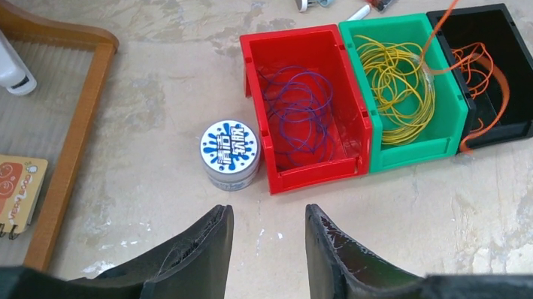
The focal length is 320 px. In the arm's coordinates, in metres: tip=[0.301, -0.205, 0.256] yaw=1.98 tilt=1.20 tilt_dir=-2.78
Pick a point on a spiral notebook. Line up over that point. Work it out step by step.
Spiral notebook: pixel (2, 178)
Where the gripper would land: (254, 253)
Offset right in the picture ≈ -0.268 m
Offset up in the picture ≈ 0.070 m
Picture right, in the arm's axes = (cos(yaw), sin(yaw)) = (cos(1.98), sin(1.98)) = (-0.398, 0.917)
Picture up, in the arm's axes = (-sin(yaw), cos(yaw)) = (-0.917, -0.398)
Move = offset right · picture right + offset up · picture up = -0.268 · (-0.398, 0.917) + 0.070 · (-0.917, -0.398) = (0.042, -0.274) m
Goal = tip + move = (0.301, -0.205) + (0.042, -0.274) = (0.343, -0.479) m
Distance to move = √(0.042² + (-0.274)²) = 0.277 m
Lined up already (within 0.02 m)? 0.277 ≥ 0.02, so no
